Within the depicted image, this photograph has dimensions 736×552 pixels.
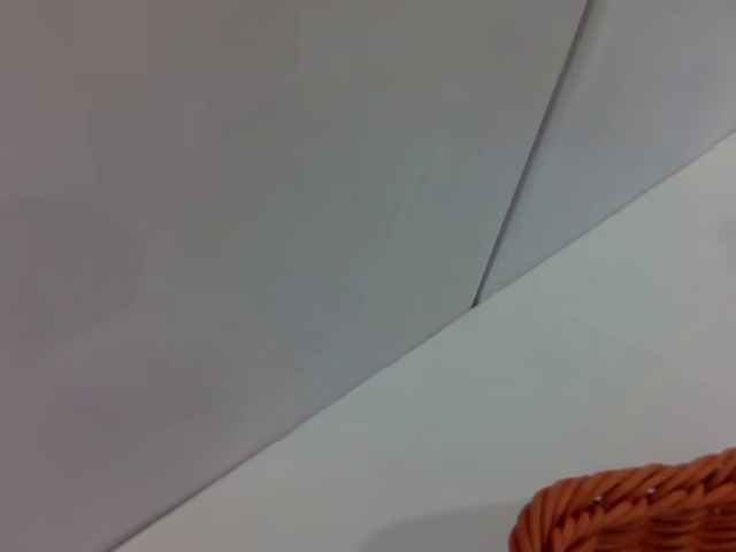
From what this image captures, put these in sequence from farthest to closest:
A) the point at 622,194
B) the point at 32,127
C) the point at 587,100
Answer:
the point at 622,194 > the point at 587,100 > the point at 32,127

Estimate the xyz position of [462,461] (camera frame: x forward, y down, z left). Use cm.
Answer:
(30.6, 8.0, -4.5)

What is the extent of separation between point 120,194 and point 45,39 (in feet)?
0.130

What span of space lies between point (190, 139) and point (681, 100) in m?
0.305

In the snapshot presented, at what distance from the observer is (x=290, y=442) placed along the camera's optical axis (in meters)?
0.305

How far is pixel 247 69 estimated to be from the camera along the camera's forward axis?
0.523 ft

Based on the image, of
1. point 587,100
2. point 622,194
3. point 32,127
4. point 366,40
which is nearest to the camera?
point 32,127

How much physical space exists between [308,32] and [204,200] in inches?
1.88

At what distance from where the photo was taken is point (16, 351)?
16.5 centimetres

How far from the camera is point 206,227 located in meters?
0.182

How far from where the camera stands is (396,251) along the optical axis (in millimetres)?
261

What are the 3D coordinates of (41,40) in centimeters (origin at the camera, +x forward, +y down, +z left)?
(12.4, -4.2, 5.6)

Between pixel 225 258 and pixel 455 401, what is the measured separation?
0.167 m

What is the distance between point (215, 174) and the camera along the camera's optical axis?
0.565 feet

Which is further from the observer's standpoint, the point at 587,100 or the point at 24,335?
the point at 587,100

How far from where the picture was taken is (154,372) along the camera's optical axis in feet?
0.675

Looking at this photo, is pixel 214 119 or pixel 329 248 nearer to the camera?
pixel 214 119

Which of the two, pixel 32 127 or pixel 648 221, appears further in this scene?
pixel 648 221

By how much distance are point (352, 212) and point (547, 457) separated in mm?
157

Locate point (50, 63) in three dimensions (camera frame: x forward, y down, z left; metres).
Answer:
(0.128, -0.039, 0.056)

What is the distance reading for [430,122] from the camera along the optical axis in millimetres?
223

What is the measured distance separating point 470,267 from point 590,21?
11.4 cm

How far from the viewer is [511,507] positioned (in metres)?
0.293
